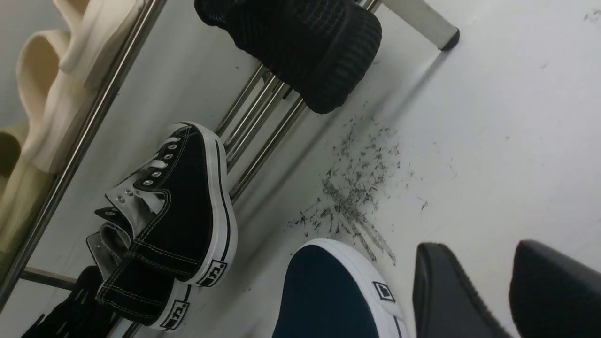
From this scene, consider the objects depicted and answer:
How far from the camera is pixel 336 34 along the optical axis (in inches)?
13.35

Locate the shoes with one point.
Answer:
(183, 211)

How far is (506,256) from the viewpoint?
0.809 ft
